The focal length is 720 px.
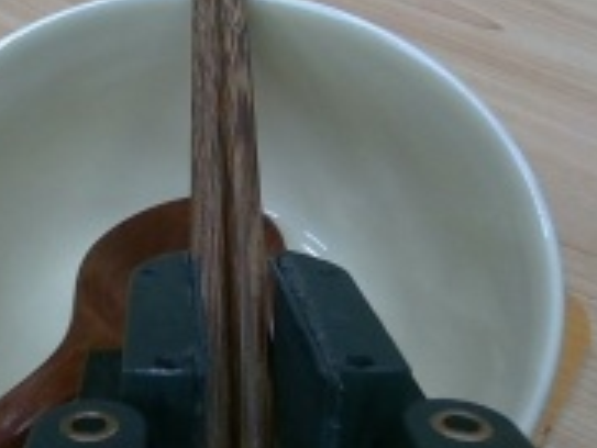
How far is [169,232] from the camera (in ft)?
0.543

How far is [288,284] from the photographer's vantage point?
0.093 m

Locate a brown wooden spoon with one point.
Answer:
[113,281]

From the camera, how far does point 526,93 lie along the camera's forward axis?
0.242 m

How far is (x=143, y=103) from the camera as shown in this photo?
0.164 meters

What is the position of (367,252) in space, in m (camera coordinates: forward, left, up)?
(0.173, -0.015, -0.007)

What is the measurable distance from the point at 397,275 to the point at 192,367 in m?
0.098

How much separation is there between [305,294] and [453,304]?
67mm

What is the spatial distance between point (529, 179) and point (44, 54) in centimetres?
9.7

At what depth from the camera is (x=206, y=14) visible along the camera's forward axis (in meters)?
0.149

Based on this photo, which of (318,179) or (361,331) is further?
(318,179)

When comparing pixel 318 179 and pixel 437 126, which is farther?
pixel 318 179

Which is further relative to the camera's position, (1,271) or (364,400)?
(1,271)

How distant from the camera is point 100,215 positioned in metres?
0.173

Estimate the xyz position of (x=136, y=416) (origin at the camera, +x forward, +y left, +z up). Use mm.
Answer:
(69, 16, -19)

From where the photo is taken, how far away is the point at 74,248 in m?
0.171

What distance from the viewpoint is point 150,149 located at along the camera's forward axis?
172 mm
